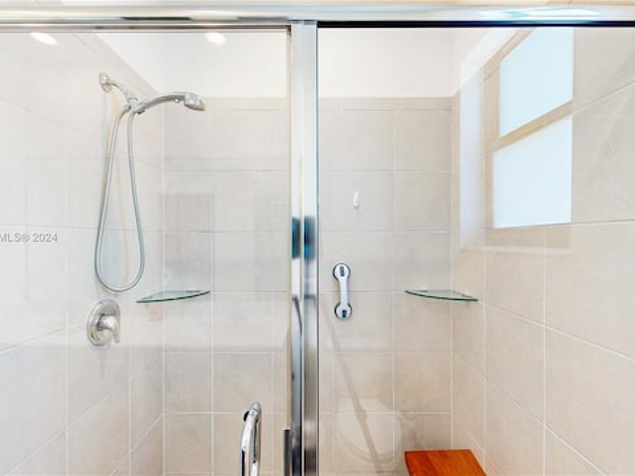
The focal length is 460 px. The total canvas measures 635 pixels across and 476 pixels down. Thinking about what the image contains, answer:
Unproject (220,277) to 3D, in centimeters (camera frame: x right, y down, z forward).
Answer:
(-21, 8, 98)

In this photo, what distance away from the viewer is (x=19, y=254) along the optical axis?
38.3 inches

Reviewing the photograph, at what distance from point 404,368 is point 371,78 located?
0.64 m

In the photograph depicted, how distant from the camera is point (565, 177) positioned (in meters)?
1.00

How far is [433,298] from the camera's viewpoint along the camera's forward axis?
1.00m

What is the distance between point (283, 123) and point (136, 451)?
787mm

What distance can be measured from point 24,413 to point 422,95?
1113mm

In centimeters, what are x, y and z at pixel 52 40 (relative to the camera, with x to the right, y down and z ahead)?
(-57, -42, 97)

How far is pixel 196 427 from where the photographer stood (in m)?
0.98

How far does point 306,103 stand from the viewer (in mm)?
944

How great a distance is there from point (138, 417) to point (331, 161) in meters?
0.71

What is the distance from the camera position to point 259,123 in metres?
0.96

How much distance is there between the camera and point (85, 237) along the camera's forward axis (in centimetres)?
102

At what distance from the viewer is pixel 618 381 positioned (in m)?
0.94

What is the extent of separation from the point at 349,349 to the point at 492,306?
0.33m

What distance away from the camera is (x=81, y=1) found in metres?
1.18

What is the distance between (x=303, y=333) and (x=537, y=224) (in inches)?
22.4

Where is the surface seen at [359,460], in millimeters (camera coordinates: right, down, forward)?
(92, 497, 1018)
